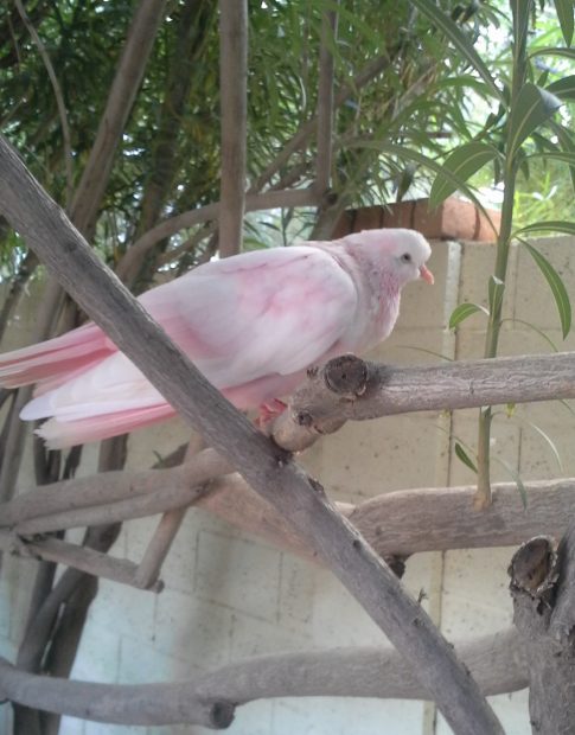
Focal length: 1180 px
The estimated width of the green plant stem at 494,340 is 0.9 centimetres.
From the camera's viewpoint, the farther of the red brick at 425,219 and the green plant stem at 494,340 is the red brick.
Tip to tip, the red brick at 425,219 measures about 18.0 centimetres.
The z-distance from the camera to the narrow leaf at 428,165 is 84.5 centimetres.
